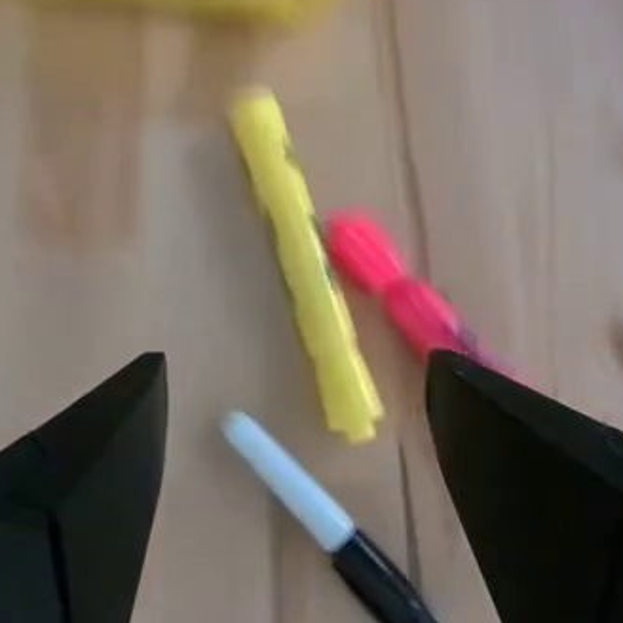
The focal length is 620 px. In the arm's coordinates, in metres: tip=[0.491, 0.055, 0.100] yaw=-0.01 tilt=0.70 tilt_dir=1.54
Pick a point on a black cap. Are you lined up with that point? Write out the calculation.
Black cap: at (380, 580)
Going straight down, the gripper lands at: (279, 435)
Error right in the picture ≈ 0.030 m
Error up in the picture ≈ -0.043 m
Picture right, in the arm's axes = (cos(yaw), sin(yaw)) = (cos(-0.01), sin(-0.01)) = (1.000, -0.010)
Picture up, in the arm's axes = (-sin(yaw), cos(yaw)) = (0.010, 1.000)
Move = error right × picture right + error up × picture up = 0.030 × (1.000, -0.010) + (-0.043) × (0.010, 1.000) = (0.030, -0.043) m
New position = tip + move = (0.491, 0.055) + (0.030, -0.043) = (0.521, 0.012) m
Distance to move = √(0.030² + (-0.043)²) = 0.052 m
Lined up (within 0.02 m)? 0.052 ≥ 0.02, so no
